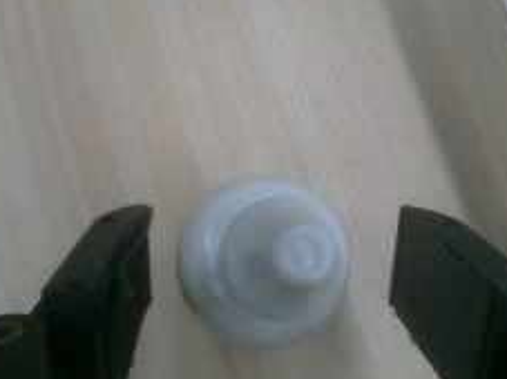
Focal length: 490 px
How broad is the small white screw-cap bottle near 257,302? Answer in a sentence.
The real-world width of the small white screw-cap bottle near 257,302 is close to 46mm.
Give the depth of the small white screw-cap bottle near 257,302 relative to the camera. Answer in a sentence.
Along the camera's viewing axis, the small white screw-cap bottle near 257,302 is 124mm out.
